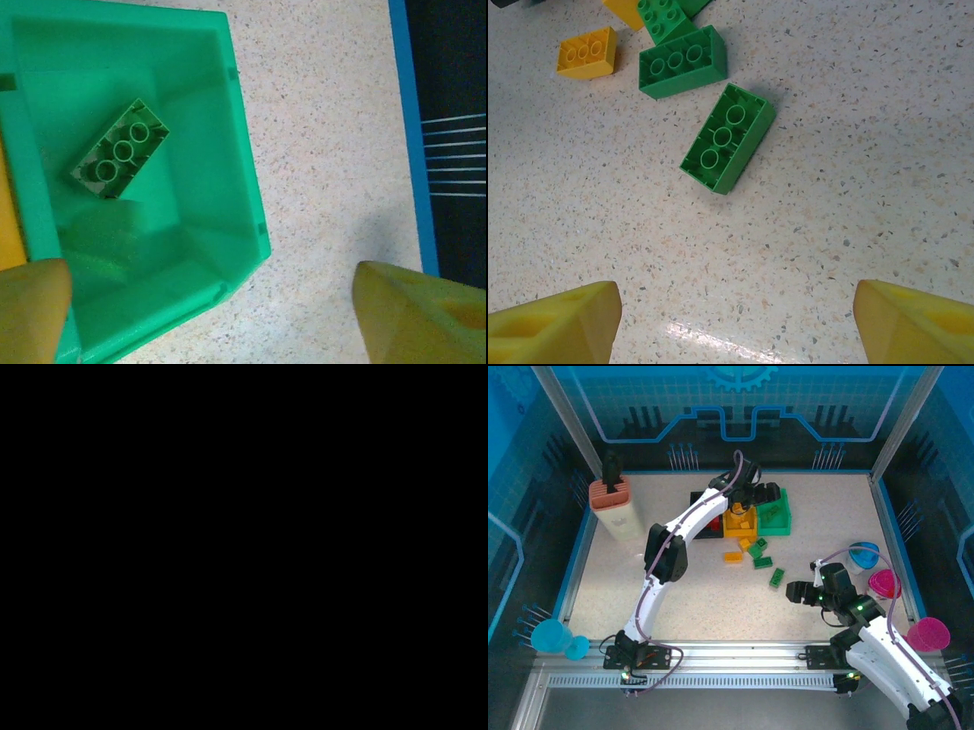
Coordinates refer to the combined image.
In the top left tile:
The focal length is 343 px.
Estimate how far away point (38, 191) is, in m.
0.127
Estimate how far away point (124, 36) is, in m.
0.169
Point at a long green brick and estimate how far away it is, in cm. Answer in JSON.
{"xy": [121, 150], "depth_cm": 21.1}
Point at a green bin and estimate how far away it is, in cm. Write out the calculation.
Position in the image: (245, 162)
Opposite edges: (98, 0), (165, 332)
Size in pixels = sqrt((165 - 98)^2 + (332 - 0)^2) = 339 px
Physical size: about 17.7 cm
Depth = focal length * physical size / size in pixels = 343 * 17.7 / 339 = 17.9 cm
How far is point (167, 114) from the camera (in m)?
0.237
